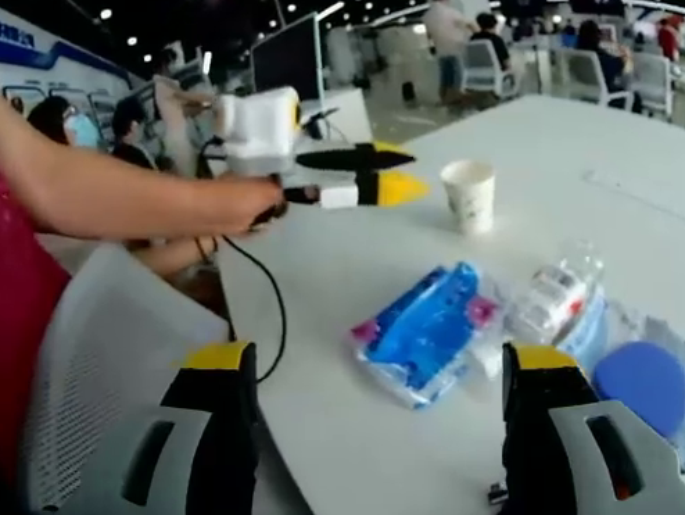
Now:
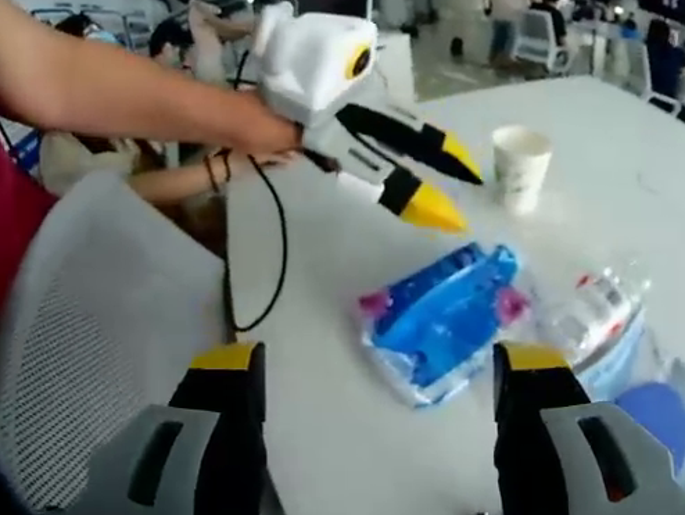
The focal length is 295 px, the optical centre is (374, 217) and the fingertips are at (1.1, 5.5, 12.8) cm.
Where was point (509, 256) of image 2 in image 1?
[468, 268]
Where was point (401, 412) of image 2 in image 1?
[402, 414]
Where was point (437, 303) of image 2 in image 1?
[416, 320]
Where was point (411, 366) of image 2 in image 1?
[404, 373]
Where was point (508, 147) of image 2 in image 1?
[456, 181]
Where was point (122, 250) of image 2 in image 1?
[138, 316]
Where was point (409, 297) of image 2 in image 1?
[391, 320]
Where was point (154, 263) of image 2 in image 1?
[166, 329]
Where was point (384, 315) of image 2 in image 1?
[375, 339]
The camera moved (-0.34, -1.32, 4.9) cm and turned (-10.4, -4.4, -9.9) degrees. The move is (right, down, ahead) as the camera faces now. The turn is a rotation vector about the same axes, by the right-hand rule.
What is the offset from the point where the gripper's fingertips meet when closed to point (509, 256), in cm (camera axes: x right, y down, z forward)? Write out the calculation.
In image 1: (468, 268)
Lens distortion: too large to triangulate
Estimated depth: about 21.6 cm
Right of the camera: about 10.7 cm
Down from the camera: about 3.0 cm
Offset = (right, down, depth) - fingertips = (10.7, 3.0, 21.6) - (1.1, 5.5, 12.8) = (9.6, -2.5, 8.8) cm
Is that point where the fingertips would close? no
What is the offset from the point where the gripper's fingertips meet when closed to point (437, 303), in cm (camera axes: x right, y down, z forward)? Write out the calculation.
In image 1: (416, 320)
Lens distortion: too large to triangulate
Estimated depth: about 20.6 cm
Right of the camera: about 4.6 cm
Down from the camera: about 6.2 cm
Offset = (right, down, depth) - fingertips = (4.6, 6.2, 20.6) - (1.1, 5.5, 12.8) = (3.5, 0.7, 7.8) cm
Is that point where the fingertips would close? no
